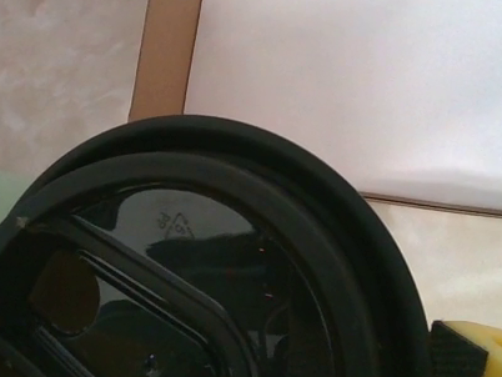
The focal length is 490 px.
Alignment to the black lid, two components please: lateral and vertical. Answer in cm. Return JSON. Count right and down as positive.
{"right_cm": -0.2, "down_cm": -2.0}
